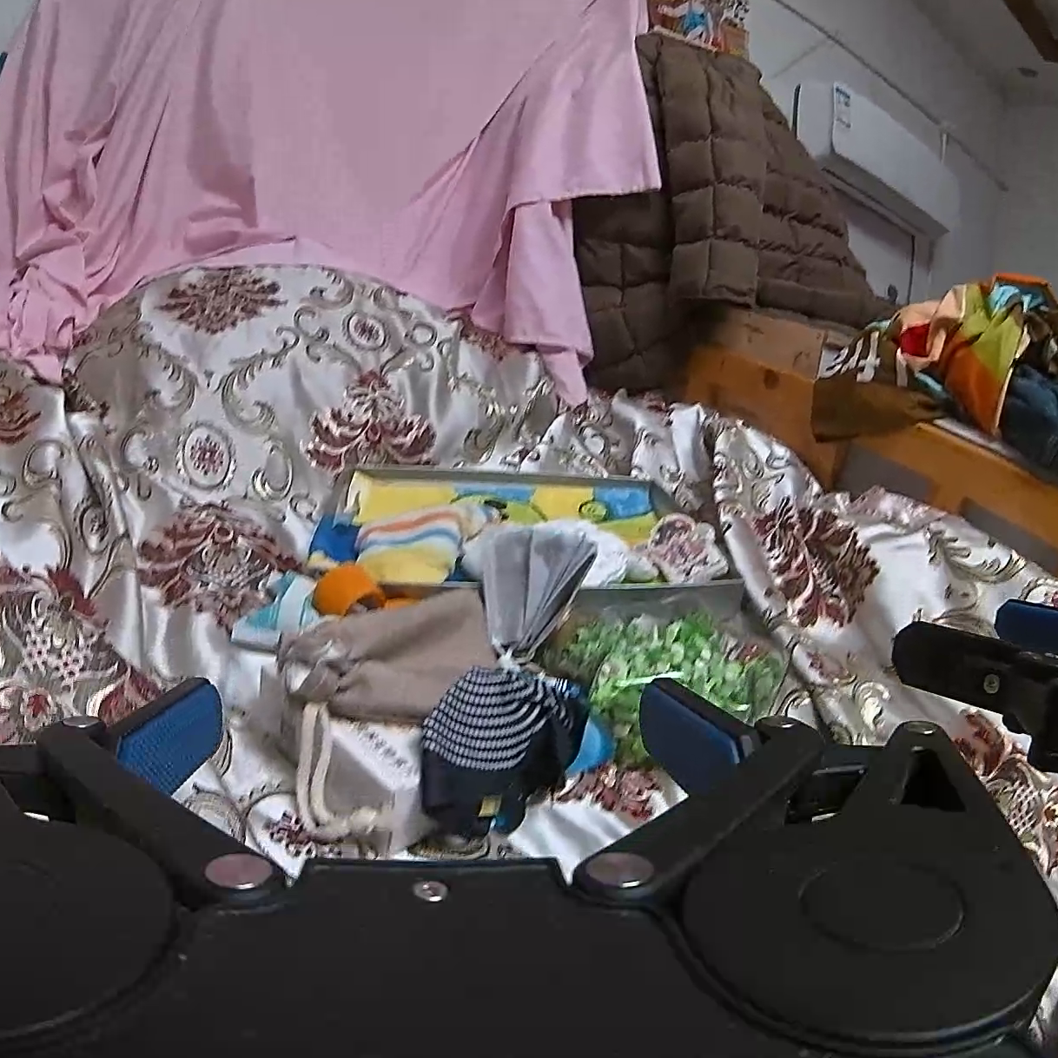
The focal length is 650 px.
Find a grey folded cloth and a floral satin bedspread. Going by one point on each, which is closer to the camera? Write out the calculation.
Grey folded cloth: at (532, 576), depth ≈ 43.9 cm
Floral satin bedspread: at (76, 537), depth ≈ 38.3 cm
Comparison: 38.3 < 43.9
Closer: floral satin bedspread
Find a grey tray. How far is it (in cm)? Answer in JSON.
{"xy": [692, 597], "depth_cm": 47.8}
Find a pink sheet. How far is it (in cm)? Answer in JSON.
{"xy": [319, 120], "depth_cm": 98.7}
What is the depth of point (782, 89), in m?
1.285
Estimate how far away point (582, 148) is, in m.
0.867
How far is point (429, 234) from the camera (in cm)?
111.2
